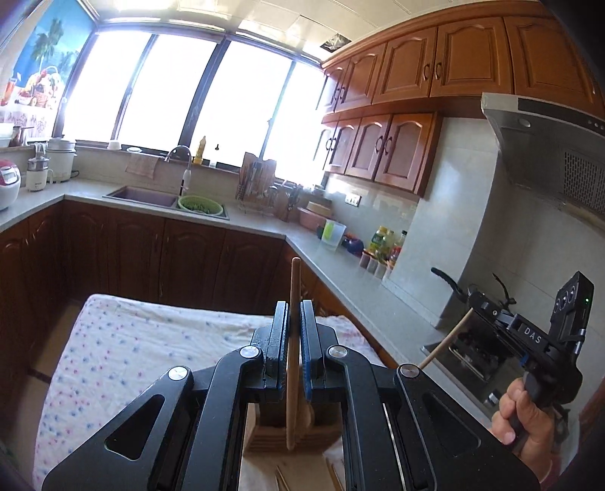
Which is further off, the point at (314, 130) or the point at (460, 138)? The point at (314, 130)
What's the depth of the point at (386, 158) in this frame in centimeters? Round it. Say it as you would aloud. One hundred eight centimetres
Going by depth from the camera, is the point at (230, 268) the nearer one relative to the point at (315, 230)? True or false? True
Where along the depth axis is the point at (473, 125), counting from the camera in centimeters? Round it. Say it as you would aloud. Sixty-five centimetres
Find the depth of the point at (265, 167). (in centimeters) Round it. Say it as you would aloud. One hundred fifty-nine centimetres
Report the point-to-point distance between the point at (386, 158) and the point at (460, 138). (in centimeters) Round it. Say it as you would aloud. Forty-three centimetres
